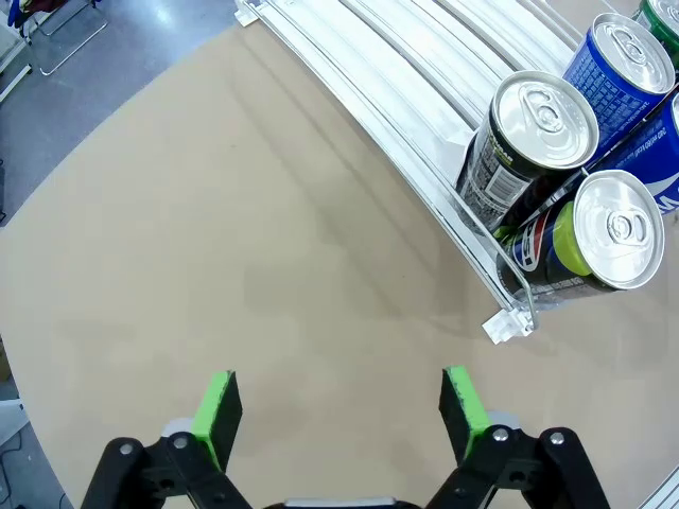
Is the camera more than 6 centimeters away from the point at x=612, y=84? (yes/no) yes
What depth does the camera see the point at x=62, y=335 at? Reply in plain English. About 29 centimeters from the camera.
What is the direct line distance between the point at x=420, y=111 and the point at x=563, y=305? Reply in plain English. I'd say 18 centimeters.
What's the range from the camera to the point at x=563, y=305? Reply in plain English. Roughly 24 centimeters from the viewpoint.
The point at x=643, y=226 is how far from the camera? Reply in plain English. 13 centimeters or so.
